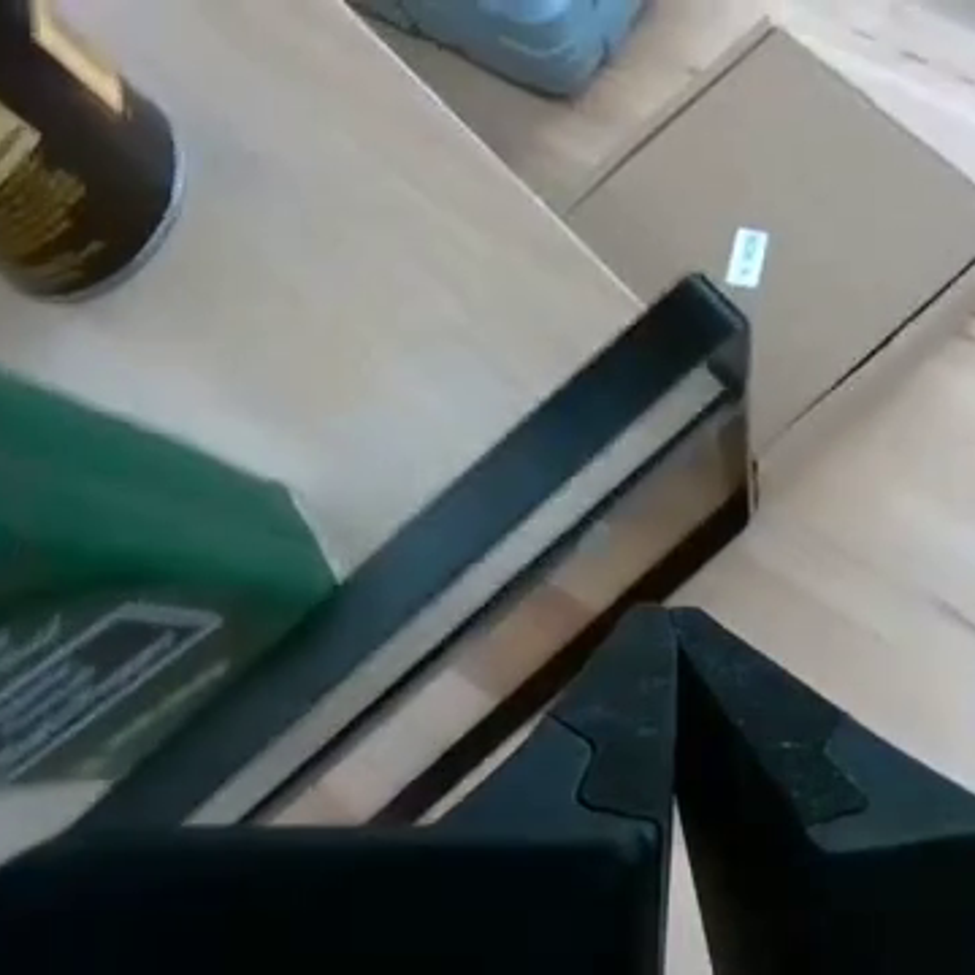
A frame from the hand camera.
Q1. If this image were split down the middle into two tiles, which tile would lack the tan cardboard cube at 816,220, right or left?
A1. Left.

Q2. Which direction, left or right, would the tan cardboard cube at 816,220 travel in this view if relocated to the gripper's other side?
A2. Left.

